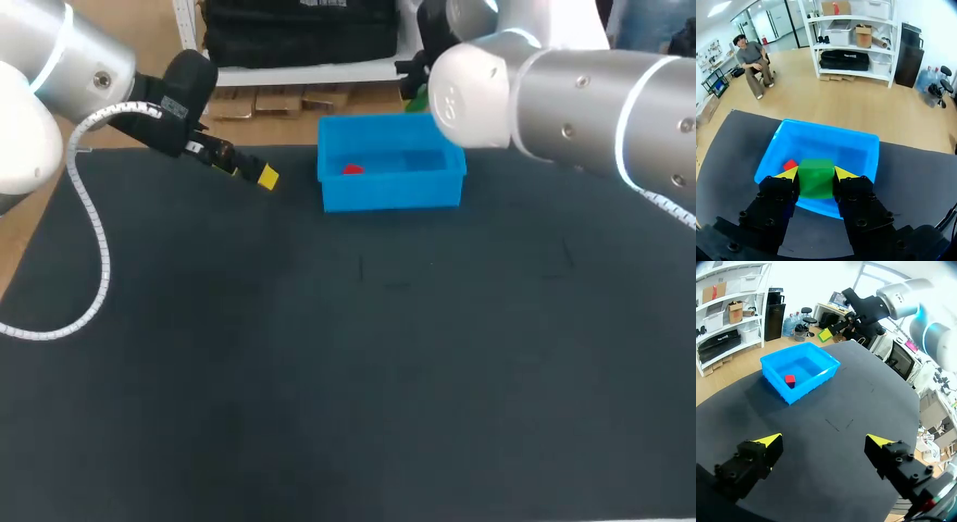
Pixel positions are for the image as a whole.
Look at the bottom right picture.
Checking: how far is the red cube at (x=789, y=379) from my camera right now?
332 mm.
Checking: how far is the surface at (x=798, y=466) from my camera right now?
217 mm.
Checking: how far is the surface at (x=759, y=369) from my camera right now?
1279 mm.
Checking: how far is the surface at (x=767, y=309) from my camera right now?
1255 mm.
Checking: how far is the surface at (x=752, y=403) from my camera right now?
280 mm.
Checking: how far is the surface at (x=901, y=338) from my camera right now?
2184 mm.
